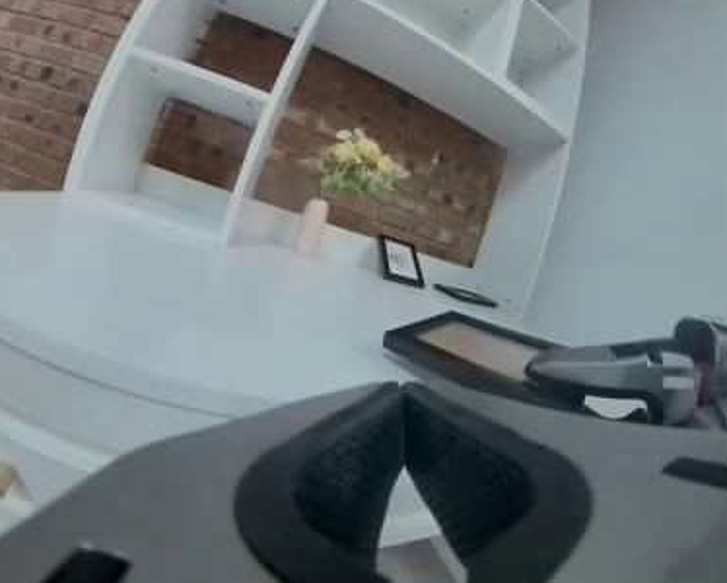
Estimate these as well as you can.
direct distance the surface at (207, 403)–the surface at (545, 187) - 830 mm
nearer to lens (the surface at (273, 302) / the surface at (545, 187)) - the surface at (273, 302)
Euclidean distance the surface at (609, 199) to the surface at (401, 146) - 714 mm
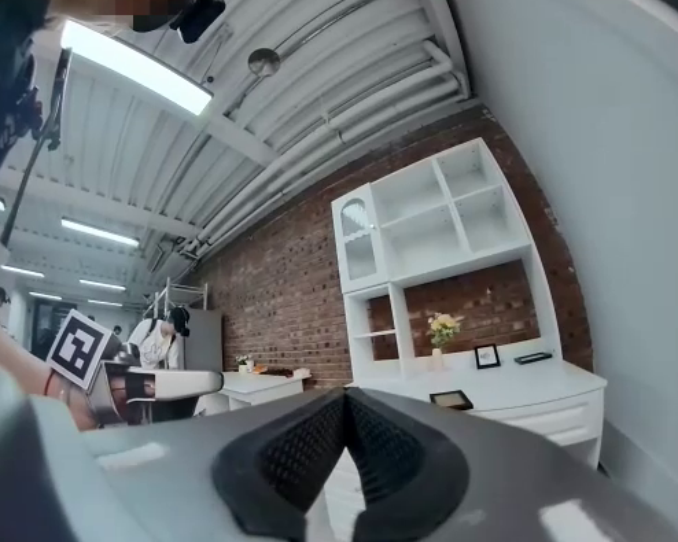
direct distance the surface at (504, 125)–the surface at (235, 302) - 3095 mm
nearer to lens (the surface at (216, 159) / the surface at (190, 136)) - the surface at (190, 136)
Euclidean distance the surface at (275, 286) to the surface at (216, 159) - 1509 mm
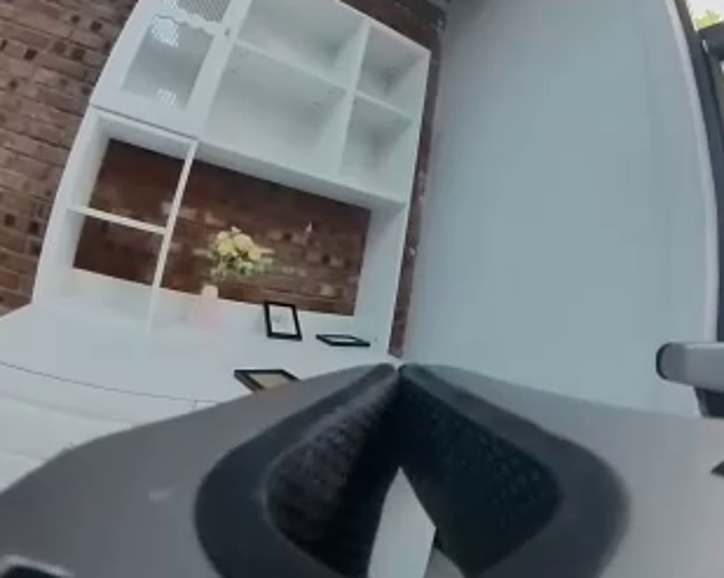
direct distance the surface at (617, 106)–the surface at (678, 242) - 456 mm
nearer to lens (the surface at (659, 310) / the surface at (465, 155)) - the surface at (659, 310)
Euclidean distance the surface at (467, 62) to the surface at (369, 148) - 691 mm
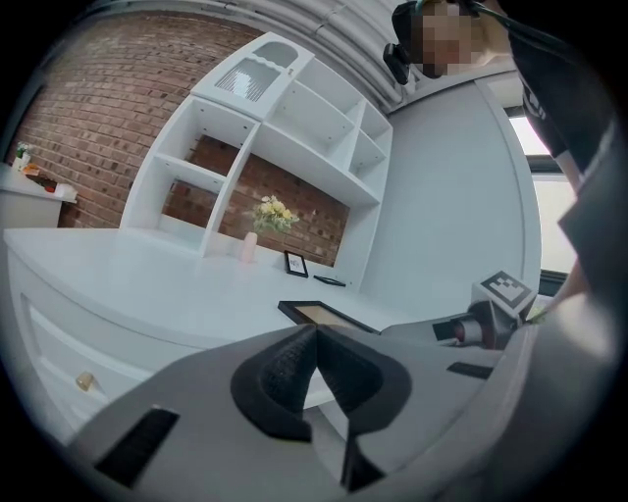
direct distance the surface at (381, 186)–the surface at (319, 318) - 793 mm
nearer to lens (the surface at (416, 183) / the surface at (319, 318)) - the surface at (319, 318)
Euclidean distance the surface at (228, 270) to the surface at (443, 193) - 1179 mm
